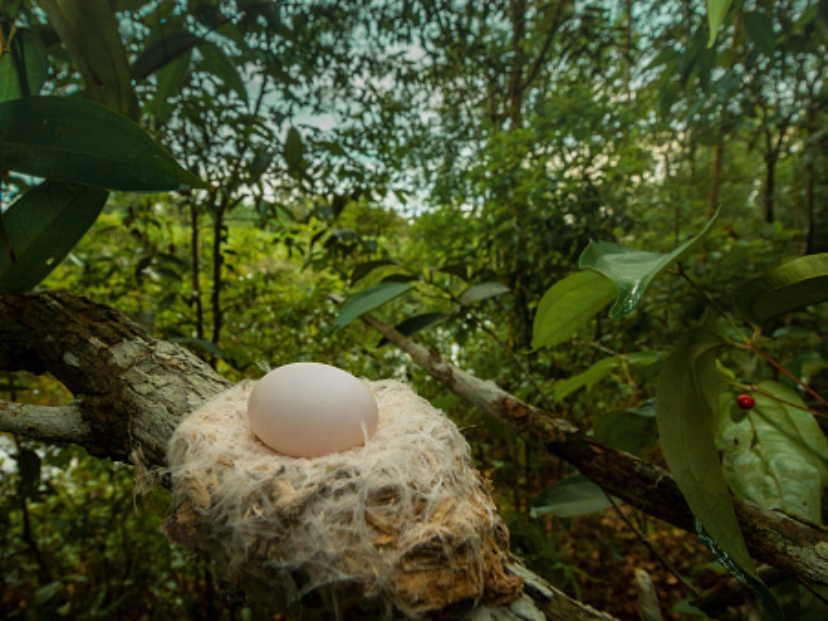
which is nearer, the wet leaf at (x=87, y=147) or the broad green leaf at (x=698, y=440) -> broad green leaf
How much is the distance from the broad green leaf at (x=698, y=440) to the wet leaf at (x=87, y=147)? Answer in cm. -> 21.4
